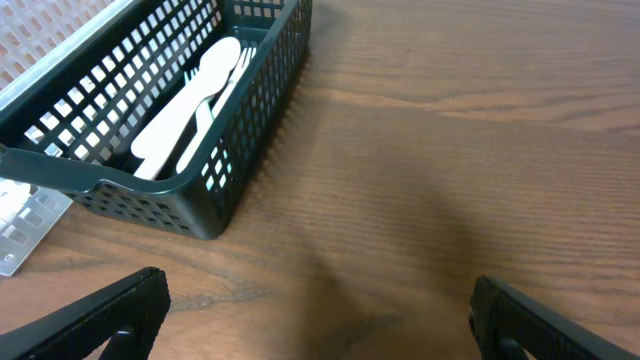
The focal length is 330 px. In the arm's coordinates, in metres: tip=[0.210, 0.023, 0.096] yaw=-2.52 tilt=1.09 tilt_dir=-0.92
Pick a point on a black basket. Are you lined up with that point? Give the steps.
Black basket: at (81, 129)
Spot straight below the gripper: (327, 359)
Gap right in the image ~ -0.176 m
Gap up in the image ~ 0.139 m
Image right, in the arm's axes = (cos(yaw), sin(yaw)) = (cos(-2.52), sin(-2.52)) = (-0.813, -0.582)
Image up, in the arm's axes = (-sin(yaw), cos(yaw)) = (0.582, -0.813)
Move = gap right * image right + gap up * image up = -0.176 * (-0.813, -0.582) + 0.139 * (0.582, -0.813) = (0.224, -0.011) m
Target = tip + move = (0.210, 0.023) + (0.224, -0.011) = (0.434, 0.012) m
Distance to move = sqrt(0.224**2 + (-0.011)**2) = 0.224 m
Lined up (within 0.02 m)? 0.224 >= 0.02, so no
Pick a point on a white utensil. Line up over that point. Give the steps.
White utensil: at (154, 143)
Spot straight below the gripper: (327, 359)
Gap right in the image ~ -0.140 m
Gap up in the image ~ 0.155 m
Image right, in the arm's axes = (cos(yaw), sin(yaw)) = (cos(-2.52), sin(-2.52)) = (-0.813, -0.582)
Image up, in the arm's axes = (-sin(yaw), cos(yaw)) = (0.582, -0.813)
Move = gap right * image right + gap up * image up = -0.140 * (-0.813, -0.582) + 0.155 * (0.582, -0.813) = (0.204, -0.045) m
Target = tip + move = (0.210, 0.023) + (0.204, -0.045) = (0.414, -0.022) m
Distance to move = sqrt(0.204**2 + (-0.045)**2) = 0.209 m
Lined up before the move (within 0.02 m)? 0.209 >= 0.02, so no
